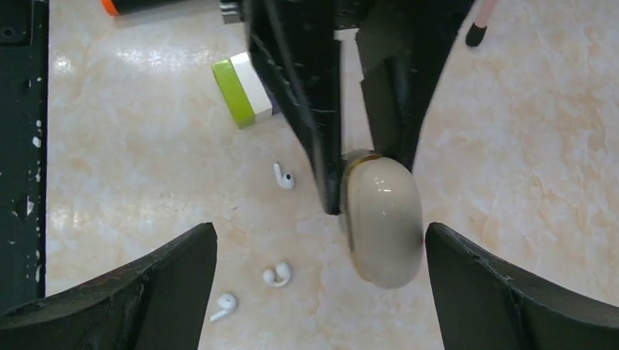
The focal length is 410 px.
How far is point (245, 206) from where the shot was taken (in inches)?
16.59

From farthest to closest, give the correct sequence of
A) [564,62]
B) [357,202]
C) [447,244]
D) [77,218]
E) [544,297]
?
[564,62]
[77,218]
[357,202]
[447,244]
[544,297]

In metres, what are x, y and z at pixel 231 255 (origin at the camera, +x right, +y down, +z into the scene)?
(-0.078, 0.081, 0.413)

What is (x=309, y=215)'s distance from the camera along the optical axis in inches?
16.86

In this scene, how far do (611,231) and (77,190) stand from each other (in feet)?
1.972

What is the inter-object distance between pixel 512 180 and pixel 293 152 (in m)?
0.260

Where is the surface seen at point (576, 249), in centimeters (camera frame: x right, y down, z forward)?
(31.9, 8.9, 46.0)

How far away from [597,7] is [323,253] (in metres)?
0.487

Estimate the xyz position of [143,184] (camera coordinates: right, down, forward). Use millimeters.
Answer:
(-165, 10, 412)

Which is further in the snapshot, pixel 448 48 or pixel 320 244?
pixel 320 244

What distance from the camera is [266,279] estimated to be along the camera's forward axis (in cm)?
40.5

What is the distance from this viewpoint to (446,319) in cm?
12.4

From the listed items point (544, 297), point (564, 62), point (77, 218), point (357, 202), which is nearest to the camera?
point (544, 297)

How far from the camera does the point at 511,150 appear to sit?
1.535ft

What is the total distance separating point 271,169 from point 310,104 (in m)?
0.300

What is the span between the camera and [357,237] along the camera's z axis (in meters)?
0.157

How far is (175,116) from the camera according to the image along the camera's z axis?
0.426 m

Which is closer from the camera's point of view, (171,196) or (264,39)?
(264,39)

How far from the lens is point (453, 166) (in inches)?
17.94

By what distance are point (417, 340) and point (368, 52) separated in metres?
0.354

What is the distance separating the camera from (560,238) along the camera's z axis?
46.0 centimetres

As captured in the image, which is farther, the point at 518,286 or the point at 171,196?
the point at 171,196

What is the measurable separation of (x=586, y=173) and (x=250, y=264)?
1.368 ft
